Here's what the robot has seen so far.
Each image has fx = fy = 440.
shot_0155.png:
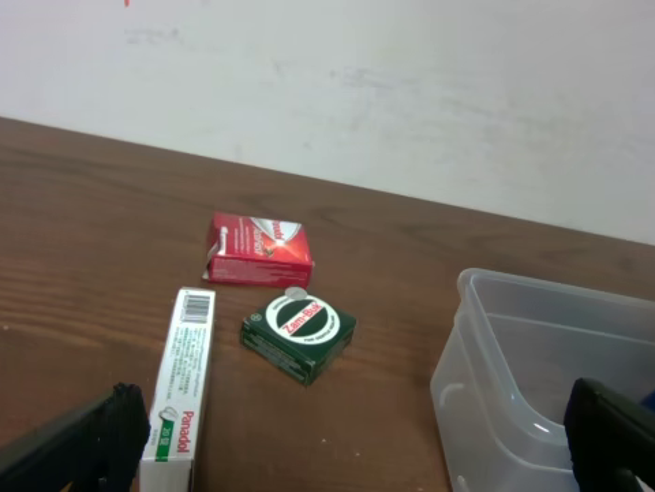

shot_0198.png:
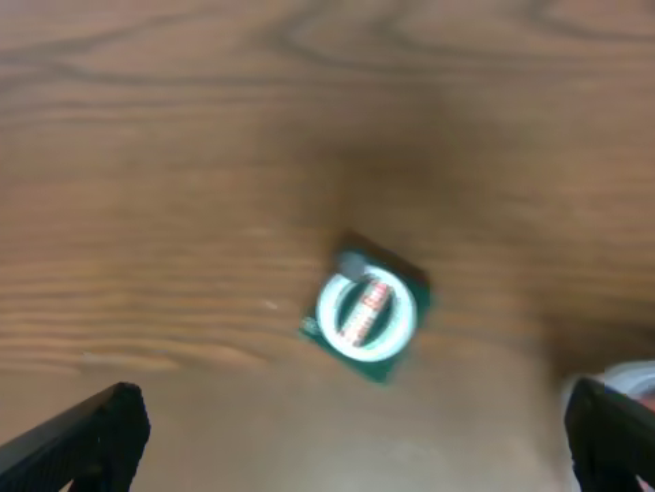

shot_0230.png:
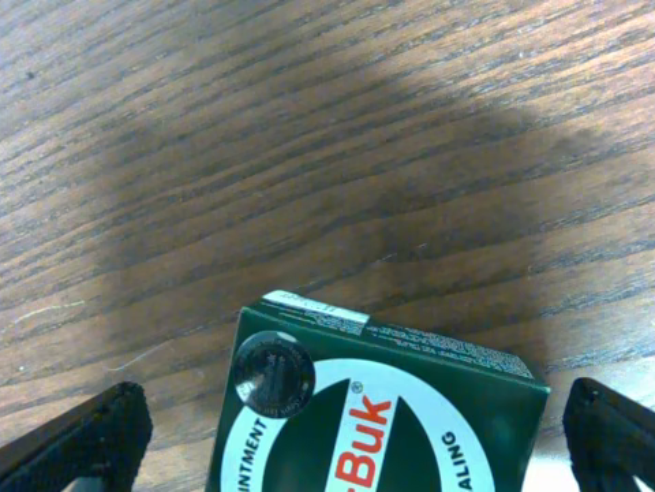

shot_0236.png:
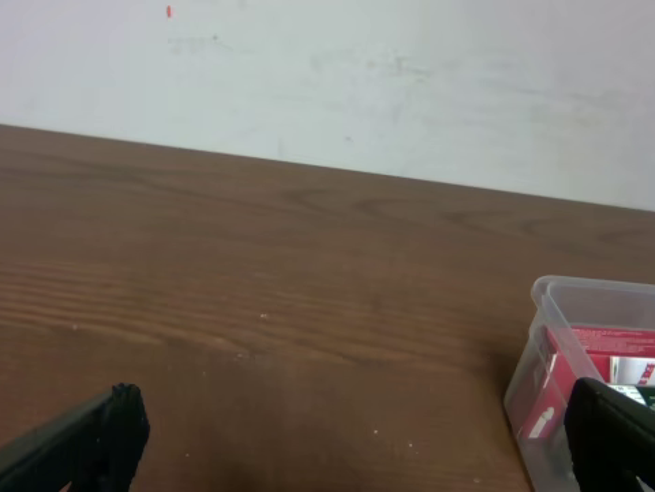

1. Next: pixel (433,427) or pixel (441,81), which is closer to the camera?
Pixel (433,427).
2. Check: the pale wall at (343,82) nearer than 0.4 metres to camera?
No.
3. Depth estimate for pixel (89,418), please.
0.078 metres.
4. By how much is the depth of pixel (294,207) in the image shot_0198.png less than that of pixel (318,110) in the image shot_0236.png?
0.251 metres.
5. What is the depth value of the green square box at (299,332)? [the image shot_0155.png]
0.321 metres.
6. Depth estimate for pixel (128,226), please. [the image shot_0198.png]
0.335 metres.
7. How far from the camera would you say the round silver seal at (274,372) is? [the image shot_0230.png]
0.088 metres.
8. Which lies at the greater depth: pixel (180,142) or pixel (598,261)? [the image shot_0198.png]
Pixel (180,142).
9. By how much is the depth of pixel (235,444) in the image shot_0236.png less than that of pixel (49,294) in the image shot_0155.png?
0.077 metres.
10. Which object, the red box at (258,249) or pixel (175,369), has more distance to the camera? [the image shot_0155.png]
The red box at (258,249).
